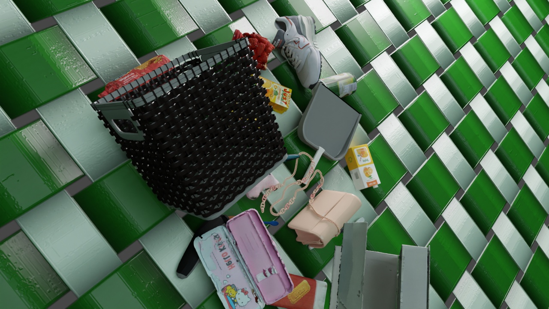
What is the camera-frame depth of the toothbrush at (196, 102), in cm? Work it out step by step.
Opposite edges: (178, 102), (219, 102)
Real size parallel to the image plane ≈ 9.9 cm
Size in pixels = 219 - 178 = 41 px
Focal length ≈ 390 px
Depth = focal length × real size / size in pixels = 390 × 9.9 / 41 = 94.2 cm
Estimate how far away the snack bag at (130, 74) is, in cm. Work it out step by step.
Opposite edges: (98, 95), (168, 58)
Real size parallel to the image plane ≈ 17.4 cm
Size in pixels = √((168 - 98)² + (95 - 58)²) = 79 px
Depth = focal length × real size / size in pixels = 390 × 17.4 / 79 = 85.9 cm
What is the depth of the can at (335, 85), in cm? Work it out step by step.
Opposite edges: (318, 81), (357, 86)
Real size parallel to the image plane ≈ 11.1 cm
Size in pixels = √((357 - 318)² + (86 - 81)²) = 39 px
Depth = focal length × real size / size in pixels = 390 × 11.1 / 39 = 111.0 cm
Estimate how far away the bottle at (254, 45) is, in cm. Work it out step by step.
Opposite edges: (234, 31), (266, 68)
Real size parallel to the image plane ≈ 12.5 cm
Size in pixels = √((266 - 234)² + (68 - 31)²) = 49 px
Depth = focal length × real size / size in pixels = 390 × 12.5 / 49 = 99.5 cm
